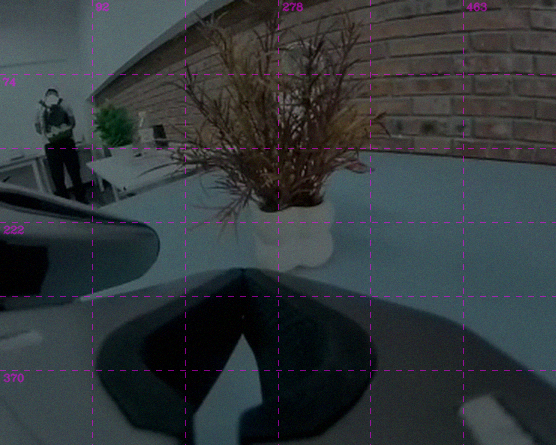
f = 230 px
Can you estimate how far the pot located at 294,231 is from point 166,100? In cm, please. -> 147.6 centimeters
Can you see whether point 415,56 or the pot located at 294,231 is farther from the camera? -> point 415,56
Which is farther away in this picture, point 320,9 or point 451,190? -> point 320,9
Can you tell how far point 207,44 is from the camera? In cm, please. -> 83.9 centimeters
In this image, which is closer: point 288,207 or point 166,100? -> point 288,207
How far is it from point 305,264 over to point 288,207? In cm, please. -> 7.7 centimeters
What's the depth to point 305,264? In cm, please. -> 26.6 centimeters
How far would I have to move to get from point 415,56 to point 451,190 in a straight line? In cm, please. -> 40.6 centimeters
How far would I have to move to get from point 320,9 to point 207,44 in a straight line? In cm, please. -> 60.9 centimeters
